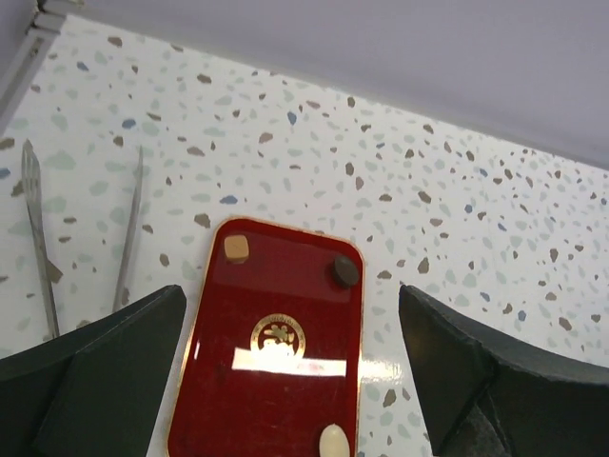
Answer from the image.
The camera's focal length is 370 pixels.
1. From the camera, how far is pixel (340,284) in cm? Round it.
41 centimetres
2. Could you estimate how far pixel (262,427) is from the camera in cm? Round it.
33 centimetres
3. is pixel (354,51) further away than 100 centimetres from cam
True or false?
false
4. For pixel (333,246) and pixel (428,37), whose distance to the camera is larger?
pixel (428,37)
